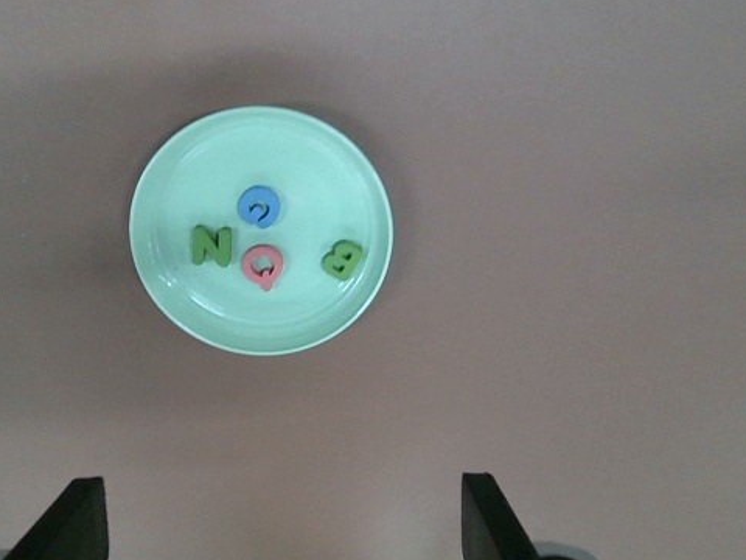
The lateral shift required before the jaws line up with the green plate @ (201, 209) is 8.1 cm left.
In the end effector frame, the vertical misalignment between the approach axis and the green plate is 6.9 cm up.
